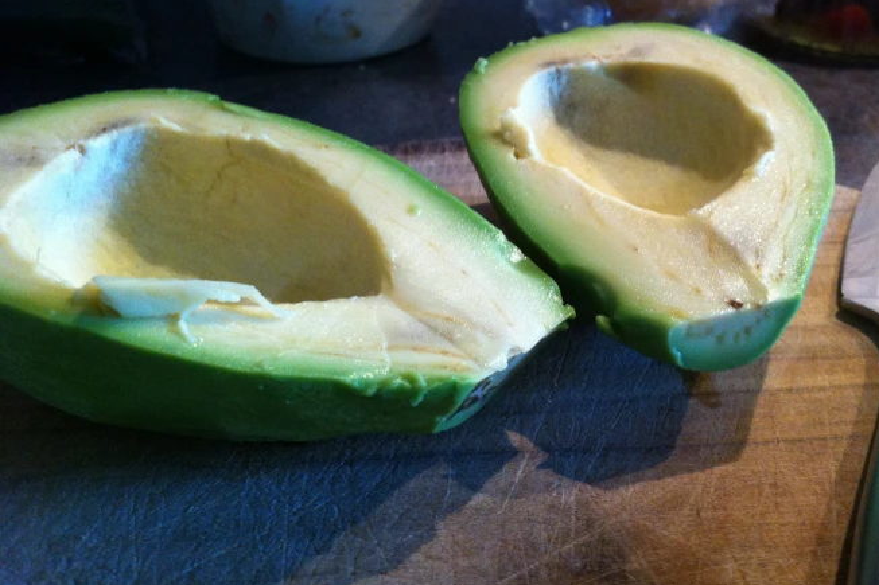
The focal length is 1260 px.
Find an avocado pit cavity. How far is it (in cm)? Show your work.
Location: (640, 131)
Edges: (505, 112), (769, 152)
Apparent size = √((769 − 505)² + (152 − 112)²) = 267 px
Actual size ≈ 6.3 cm
Depth = focal length × actual size / apparent size = 1260 × 6.3 / 267 = 29.7 cm
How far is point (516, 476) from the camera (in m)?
0.244
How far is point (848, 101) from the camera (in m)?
0.400
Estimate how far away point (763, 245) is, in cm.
25.3
